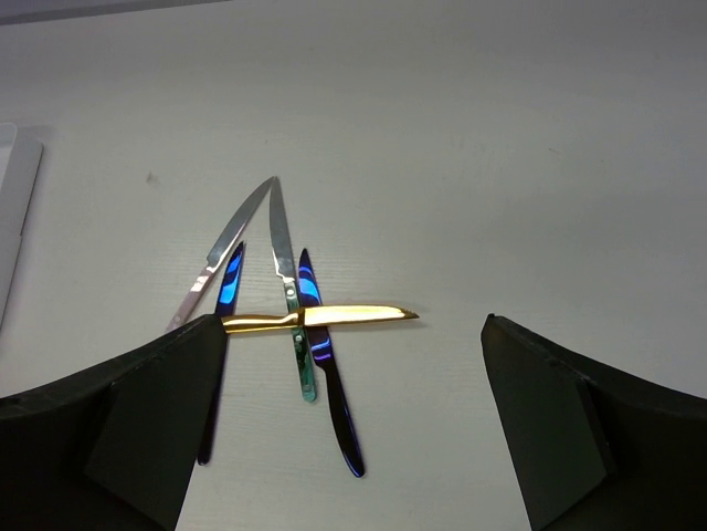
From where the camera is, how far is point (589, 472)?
0.264 feet

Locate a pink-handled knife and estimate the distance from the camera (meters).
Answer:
[220, 249], 0.452 meters

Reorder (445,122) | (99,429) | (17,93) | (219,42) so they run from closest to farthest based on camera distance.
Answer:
(99,429) < (445,122) < (219,42) < (17,93)

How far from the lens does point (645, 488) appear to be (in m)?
0.065

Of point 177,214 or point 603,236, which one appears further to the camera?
point 177,214

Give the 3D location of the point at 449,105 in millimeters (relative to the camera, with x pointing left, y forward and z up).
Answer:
(-105, 457, 167)

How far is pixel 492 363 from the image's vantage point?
0.138m

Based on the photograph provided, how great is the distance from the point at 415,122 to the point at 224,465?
383 mm

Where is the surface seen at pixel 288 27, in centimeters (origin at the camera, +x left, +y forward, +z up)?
(7.4, 52.7, 28.9)

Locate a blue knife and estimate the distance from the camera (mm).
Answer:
[333,387], 390 mm

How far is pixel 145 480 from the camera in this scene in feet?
0.312

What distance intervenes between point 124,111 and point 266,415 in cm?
40.8

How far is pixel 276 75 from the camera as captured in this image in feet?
1.667

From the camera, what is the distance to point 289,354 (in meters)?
0.408

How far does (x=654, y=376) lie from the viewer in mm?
351

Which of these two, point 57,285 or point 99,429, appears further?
point 57,285

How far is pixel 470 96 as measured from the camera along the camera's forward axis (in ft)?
1.497

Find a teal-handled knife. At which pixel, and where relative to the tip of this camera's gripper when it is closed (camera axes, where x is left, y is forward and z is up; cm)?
(288, 278), offset (6.0, 27.9, 0.7)

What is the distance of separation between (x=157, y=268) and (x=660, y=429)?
1.538ft

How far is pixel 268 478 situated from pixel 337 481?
2.40 inches

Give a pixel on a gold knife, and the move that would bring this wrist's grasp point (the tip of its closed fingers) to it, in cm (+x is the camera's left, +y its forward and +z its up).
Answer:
[333,318], offset (1.5, 25.4, -2.9)
